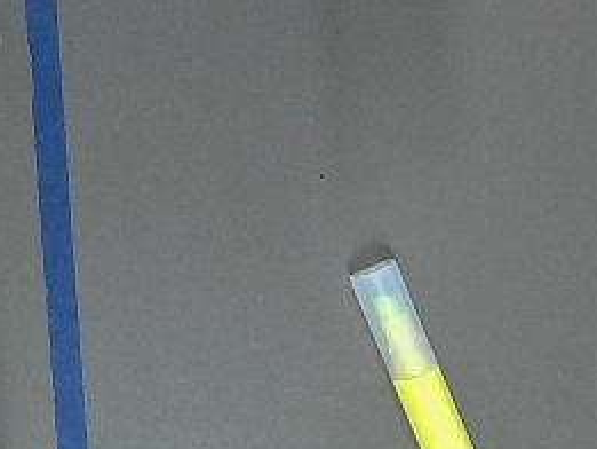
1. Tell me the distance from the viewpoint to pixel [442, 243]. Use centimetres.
approximately 35.4 cm
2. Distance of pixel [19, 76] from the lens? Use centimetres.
approximately 33.2 cm
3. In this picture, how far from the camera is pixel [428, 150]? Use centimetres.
approximately 35.2 cm
